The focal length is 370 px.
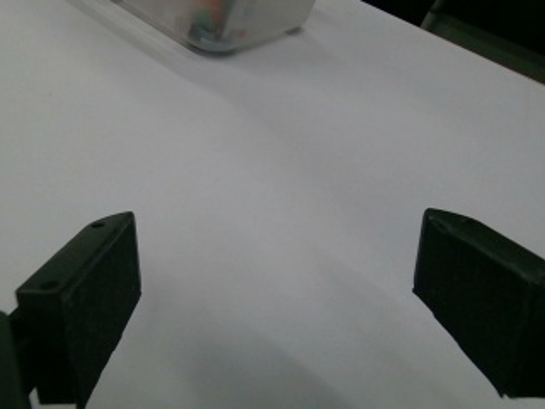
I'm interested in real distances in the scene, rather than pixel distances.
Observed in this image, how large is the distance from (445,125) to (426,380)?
193 mm

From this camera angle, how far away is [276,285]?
0.14 meters

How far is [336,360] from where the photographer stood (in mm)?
131

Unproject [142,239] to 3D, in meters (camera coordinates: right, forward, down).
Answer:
(-0.052, 0.143, 0.014)

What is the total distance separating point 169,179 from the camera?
0.17 meters

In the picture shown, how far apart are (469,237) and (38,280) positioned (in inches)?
3.39

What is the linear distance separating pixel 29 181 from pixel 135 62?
0.12 m

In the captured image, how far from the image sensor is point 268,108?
229 millimetres

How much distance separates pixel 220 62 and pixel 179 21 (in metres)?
0.04

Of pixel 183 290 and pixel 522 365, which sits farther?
pixel 183 290

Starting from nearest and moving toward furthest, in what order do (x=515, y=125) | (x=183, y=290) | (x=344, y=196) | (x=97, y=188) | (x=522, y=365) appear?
(x=522, y=365) < (x=183, y=290) < (x=97, y=188) < (x=344, y=196) < (x=515, y=125)

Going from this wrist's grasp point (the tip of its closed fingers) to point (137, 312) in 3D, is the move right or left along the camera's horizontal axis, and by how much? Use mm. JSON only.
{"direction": "left", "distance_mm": 47}

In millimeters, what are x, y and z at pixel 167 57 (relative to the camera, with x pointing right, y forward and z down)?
(-70, 241, -98)

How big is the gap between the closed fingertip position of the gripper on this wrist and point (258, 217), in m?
0.06

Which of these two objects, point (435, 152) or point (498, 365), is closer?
point (498, 365)

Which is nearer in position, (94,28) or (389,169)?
(389,169)

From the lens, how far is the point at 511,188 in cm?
23.6

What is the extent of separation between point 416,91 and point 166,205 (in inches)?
9.00

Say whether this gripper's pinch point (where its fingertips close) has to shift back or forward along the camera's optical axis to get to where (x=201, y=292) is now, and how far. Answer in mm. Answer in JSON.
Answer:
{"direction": "forward", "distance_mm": 22}

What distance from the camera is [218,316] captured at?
130 millimetres

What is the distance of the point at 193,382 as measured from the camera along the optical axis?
113 millimetres

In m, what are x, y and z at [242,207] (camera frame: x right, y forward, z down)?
(-0.014, 0.168, 0.001)

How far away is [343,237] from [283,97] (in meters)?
0.11

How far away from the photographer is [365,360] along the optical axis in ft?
0.44

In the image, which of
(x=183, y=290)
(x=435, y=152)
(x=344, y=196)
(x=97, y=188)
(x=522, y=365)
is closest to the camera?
(x=522, y=365)

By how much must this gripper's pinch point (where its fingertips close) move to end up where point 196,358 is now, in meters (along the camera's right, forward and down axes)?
(-0.025, 0.006, 0.044)

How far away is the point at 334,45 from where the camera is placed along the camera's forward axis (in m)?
0.32
